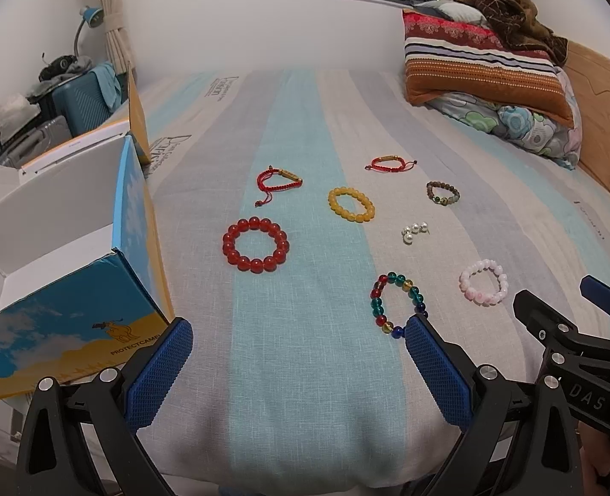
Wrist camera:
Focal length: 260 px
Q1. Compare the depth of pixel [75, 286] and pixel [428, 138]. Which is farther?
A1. pixel [428, 138]

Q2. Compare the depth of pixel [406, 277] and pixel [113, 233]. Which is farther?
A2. pixel [406, 277]

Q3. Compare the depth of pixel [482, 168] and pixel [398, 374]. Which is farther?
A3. pixel [482, 168]

